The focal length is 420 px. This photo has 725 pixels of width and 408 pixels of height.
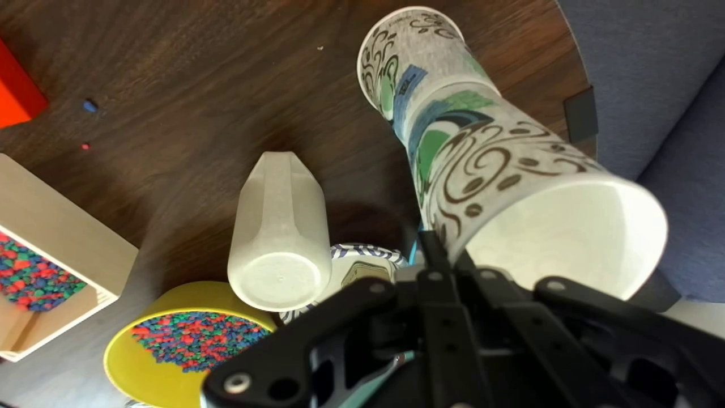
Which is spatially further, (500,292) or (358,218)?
(358,218)

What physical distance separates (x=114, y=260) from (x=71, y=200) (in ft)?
0.204

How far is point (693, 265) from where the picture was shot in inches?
48.30

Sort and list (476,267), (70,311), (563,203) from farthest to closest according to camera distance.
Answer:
(70,311) → (563,203) → (476,267)

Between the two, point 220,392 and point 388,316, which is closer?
point 220,392

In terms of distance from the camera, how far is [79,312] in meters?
0.359

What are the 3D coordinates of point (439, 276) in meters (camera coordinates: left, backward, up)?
(-0.023, -0.127, -0.021)

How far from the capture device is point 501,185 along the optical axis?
14.2cm

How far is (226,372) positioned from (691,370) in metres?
0.101

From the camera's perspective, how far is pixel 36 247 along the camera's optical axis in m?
0.306

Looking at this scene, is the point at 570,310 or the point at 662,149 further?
the point at 662,149

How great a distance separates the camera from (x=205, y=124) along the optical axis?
1.108 ft

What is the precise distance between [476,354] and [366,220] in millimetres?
340

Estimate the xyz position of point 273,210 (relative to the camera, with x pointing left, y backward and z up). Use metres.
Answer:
(0.067, -0.300, -0.002)

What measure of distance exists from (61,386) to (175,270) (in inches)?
9.50

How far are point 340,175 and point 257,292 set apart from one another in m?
0.132

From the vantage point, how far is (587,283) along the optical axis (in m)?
0.180

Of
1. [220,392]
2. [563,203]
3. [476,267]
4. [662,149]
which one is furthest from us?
[662,149]

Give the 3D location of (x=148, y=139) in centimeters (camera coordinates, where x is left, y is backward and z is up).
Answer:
(17.6, -33.6, 5.5)

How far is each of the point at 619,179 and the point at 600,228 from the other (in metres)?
0.044

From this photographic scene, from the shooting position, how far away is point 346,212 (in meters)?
0.416

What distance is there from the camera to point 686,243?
4.048ft

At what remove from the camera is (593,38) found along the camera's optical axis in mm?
1070
